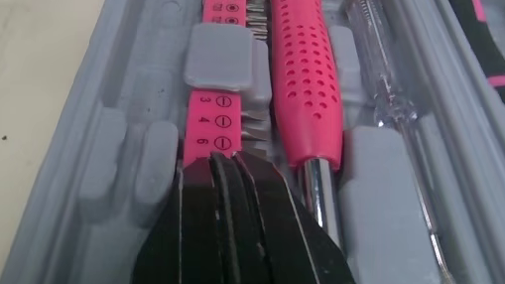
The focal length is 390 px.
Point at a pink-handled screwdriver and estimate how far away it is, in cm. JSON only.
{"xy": [305, 74], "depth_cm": 12.3}
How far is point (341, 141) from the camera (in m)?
0.117
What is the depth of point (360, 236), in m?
0.099
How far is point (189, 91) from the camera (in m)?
0.127
